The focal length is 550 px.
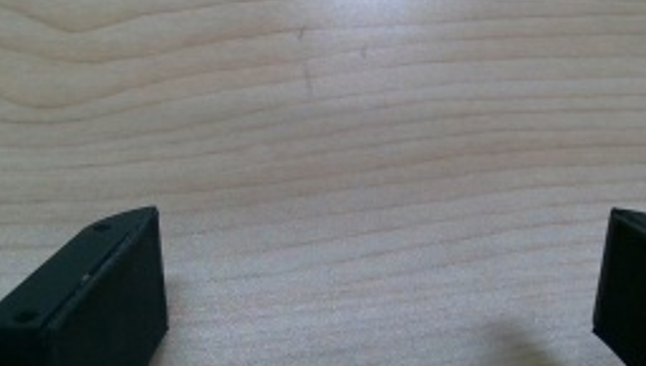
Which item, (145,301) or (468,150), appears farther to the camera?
(468,150)

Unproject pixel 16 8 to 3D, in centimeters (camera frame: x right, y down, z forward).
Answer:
(-7.8, -4.4, 14.2)

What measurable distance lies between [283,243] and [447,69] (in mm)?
67

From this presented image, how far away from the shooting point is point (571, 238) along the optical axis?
12.3 centimetres

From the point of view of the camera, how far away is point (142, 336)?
0.269 feet

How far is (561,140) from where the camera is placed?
0.138m

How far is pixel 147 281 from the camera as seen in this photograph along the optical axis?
0.273 feet

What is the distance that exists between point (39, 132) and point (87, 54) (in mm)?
25

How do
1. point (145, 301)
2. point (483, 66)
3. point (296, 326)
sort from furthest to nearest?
point (483, 66) → point (296, 326) → point (145, 301)

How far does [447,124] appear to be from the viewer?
0.137m

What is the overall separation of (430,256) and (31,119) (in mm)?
94

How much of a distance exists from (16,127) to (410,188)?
3.51 inches

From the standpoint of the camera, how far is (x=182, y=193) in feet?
0.391

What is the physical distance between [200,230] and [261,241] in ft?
0.042

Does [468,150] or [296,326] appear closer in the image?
[296,326]

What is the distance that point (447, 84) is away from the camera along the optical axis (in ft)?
0.473

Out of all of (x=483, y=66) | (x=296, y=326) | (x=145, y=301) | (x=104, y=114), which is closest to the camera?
(x=145, y=301)

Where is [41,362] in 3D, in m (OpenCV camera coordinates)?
(-0.031, 0.020, 0.061)

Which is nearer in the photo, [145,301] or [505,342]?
[145,301]

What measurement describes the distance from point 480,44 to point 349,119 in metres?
0.048

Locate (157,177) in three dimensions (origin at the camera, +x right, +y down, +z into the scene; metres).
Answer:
(-0.036, -0.001, 0.120)

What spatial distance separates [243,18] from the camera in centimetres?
14.9

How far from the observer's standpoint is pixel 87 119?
12.6 centimetres
